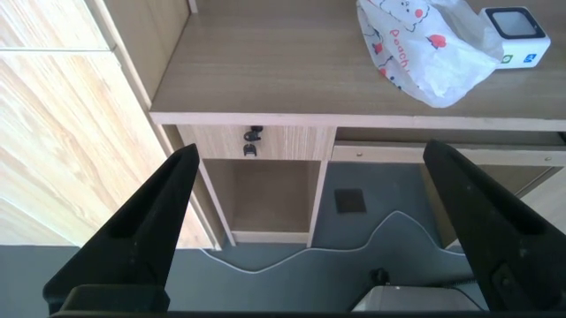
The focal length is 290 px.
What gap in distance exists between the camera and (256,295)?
979mm

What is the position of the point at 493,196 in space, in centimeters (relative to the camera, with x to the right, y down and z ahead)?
(6.9, 1.0, 9.4)

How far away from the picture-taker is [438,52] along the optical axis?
0.44 metres

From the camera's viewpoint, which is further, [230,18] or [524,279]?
[230,18]

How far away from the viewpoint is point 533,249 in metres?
0.08

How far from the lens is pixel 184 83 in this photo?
0.53 m

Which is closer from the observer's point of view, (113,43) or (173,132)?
(113,43)

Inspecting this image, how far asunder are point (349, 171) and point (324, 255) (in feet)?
1.30

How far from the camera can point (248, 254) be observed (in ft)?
3.47

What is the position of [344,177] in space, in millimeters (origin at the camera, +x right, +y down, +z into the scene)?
(271, 47, 1256)

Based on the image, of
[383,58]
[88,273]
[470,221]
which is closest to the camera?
[88,273]

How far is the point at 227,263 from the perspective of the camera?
3.415 feet

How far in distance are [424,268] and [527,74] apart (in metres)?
0.72

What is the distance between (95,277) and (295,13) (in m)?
0.74

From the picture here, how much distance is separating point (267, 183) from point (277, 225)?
174 mm

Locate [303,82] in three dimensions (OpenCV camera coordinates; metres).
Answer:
(0.041, -0.155, 0.537)

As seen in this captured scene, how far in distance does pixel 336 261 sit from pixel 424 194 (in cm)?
48.6

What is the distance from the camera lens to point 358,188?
1223mm

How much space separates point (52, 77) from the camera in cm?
43.5

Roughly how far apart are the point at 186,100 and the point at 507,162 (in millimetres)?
659

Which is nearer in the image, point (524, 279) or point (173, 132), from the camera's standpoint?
point (524, 279)

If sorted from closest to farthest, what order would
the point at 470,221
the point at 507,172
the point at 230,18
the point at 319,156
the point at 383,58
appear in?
the point at 470,221
the point at 383,58
the point at 319,156
the point at 230,18
the point at 507,172

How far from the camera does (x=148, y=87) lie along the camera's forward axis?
0.49 m
